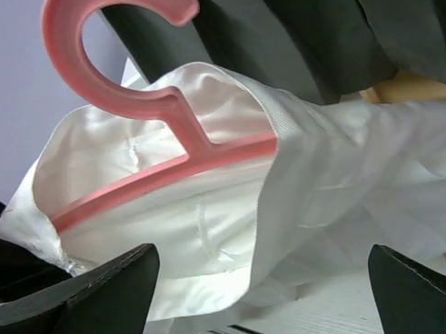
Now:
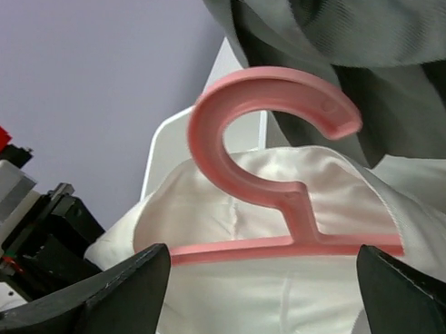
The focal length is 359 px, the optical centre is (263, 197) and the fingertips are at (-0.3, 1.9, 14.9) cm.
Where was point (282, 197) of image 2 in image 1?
[163, 107]
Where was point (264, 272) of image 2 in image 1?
[176, 203]
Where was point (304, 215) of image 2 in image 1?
[191, 125]
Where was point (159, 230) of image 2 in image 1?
[66, 190]
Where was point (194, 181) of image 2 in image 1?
[87, 132]
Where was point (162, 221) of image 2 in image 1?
[66, 181]
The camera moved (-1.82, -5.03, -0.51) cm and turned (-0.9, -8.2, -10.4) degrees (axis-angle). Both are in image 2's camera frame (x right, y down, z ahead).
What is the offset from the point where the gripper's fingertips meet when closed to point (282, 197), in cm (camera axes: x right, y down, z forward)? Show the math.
Same point in image 1: (163, 107)
Lens distortion: small
With the camera's turn undone = (163, 107) rotated by (0.9, 8.2, 10.4) degrees = (234, 92)
Parallax in y = 92 - 197 = -105 px
Pixels from centre = 92 - 197 = -105 px
Depth = (focal length · move down - pixels from centre · move ahead) / parallax = (359 · (-5.03) - (-105) · (-0.51)) / (-105) = (-1805.77 - 53.55) / (-105) = -1859.32 / (-105) = 17.7 cm
Right of the camera = (x - centre x) · depth / focal length = (282 - 263) · 17.7 / 359 = 0.9 cm
Down from the camera = (y - centre y) · depth / focal length = (197 - 197) · 17.7 / 359 = 0.0 cm
From the fingertips = (right, down, depth) - fingertips = (0.9, 0.0, 17.7) - (-0.3, 1.9, 14.9) = (1.2, -1.9, 2.8) cm
Between the fingers? no
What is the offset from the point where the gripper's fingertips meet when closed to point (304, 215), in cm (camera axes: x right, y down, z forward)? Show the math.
Same point in image 1: (191, 125)
Lens distortion: small
With the camera's turn undone = (191, 125) rotated by (0.9, 8.2, 10.4) degrees = (257, 113)
Parallax in y = 113 - 215 = -102 px
Pixels from centre = 113 - 197 = -84 px
Depth = (focal length · move down - pixels from centre · move ahead) / parallax = (359 · (-5.03) - (-84) · (-0.51)) / (-102) = (-1805.77 - 42.84) / (-102) = -1848.61 / (-102) = 18.1 cm
Right of the camera = (x - centre x) · depth / focal length = (304 - 263) · 18.1 / 359 = 2.1 cm
Down from the camera = (y - centre y) · depth / focal length = (215 - 197) · 18.1 / 359 = 0.9 cm
From the fingertips = (right, down, depth) - fingertips = (2.1, 0.9, 18.1) - (-0.3, 1.9, 14.9) = (2.4, -1.0, 3.2) cm
Between the fingers? no
